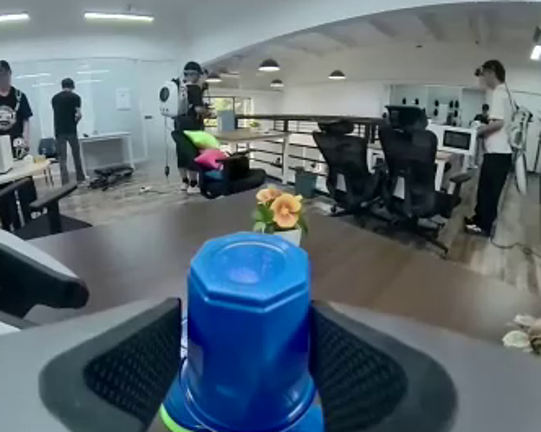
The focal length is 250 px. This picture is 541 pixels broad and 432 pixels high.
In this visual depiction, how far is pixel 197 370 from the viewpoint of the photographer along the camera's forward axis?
0.098 metres

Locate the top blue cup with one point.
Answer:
(248,333)

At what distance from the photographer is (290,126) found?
11.322ft

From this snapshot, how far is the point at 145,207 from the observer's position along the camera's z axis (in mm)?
2632

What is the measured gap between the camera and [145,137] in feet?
14.589

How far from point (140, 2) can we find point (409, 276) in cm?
553.7

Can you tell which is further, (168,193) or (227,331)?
(168,193)

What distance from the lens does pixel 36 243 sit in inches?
18.42

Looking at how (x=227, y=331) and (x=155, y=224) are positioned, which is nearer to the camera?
(x=227, y=331)

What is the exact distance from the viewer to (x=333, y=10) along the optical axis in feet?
7.209

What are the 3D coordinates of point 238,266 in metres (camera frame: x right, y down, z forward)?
(-0.012, 0.020, 0.096)

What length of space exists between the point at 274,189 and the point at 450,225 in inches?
103.46

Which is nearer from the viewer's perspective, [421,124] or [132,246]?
[132,246]

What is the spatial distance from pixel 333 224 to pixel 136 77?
16.875 ft

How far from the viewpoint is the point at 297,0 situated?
2421mm

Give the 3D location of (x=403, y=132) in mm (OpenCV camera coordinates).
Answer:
(901, -533, 1500)

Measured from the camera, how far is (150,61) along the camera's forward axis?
4037mm

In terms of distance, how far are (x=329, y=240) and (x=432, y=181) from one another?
4.665 feet
